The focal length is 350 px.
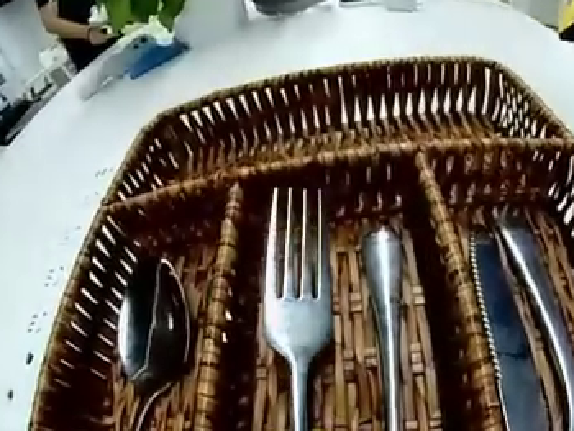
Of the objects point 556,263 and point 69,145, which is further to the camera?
point 69,145

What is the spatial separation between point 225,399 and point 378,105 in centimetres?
20.1

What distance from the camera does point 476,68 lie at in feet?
0.632

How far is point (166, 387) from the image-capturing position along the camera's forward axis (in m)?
0.136

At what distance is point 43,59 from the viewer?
2.873 m

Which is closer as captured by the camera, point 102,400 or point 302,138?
point 102,400

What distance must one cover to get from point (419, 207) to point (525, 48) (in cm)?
35.9

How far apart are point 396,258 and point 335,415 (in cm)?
7.4

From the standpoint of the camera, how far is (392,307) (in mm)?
136

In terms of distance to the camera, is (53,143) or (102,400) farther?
(53,143)

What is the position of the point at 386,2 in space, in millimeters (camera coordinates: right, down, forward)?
(153, -351, 466)

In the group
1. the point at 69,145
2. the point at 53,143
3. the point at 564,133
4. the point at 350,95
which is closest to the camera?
the point at 564,133

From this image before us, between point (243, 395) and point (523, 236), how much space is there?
5.92 inches

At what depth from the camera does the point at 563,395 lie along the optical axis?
0.090m

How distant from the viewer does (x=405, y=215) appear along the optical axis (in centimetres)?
16.6

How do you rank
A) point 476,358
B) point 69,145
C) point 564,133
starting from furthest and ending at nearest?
point 69,145
point 564,133
point 476,358

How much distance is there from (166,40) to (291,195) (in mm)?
570

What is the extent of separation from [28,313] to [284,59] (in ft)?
1.216

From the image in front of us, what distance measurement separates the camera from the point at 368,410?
4.39 inches

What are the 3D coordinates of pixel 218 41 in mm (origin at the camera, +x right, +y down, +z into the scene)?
(-114, -306, 541)

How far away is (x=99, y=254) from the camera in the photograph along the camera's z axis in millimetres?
159

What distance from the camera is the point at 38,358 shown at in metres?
0.176

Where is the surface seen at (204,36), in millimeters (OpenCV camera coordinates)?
(-137, -313, 529)
